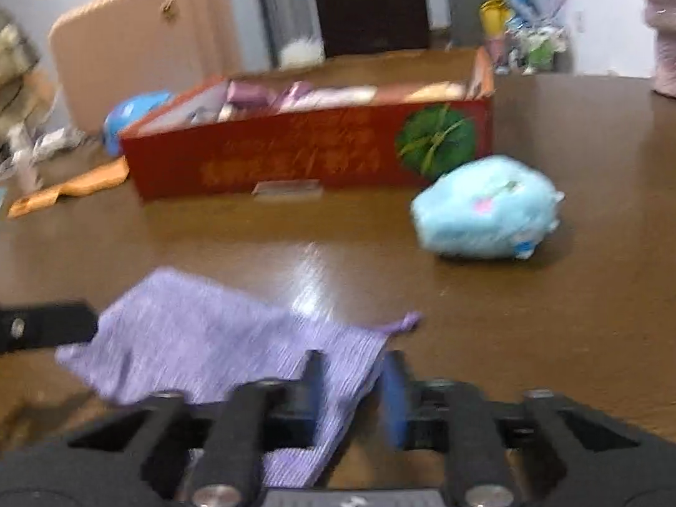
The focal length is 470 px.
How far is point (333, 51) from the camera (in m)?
4.434
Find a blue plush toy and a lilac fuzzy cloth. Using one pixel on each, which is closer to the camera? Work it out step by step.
Blue plush toy: at (490, 208), depth ≈ 23.5 cm
Lilac fuzzy cloth: at (199, 338), depth ≈ 20.1 cm
Depths: 20.1 < 23.5
Answer: lilac fuzzy cloth
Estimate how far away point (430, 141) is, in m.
0.314
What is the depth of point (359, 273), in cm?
25.9
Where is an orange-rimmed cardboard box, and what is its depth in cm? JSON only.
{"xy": [404, 138], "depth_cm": 31.8}
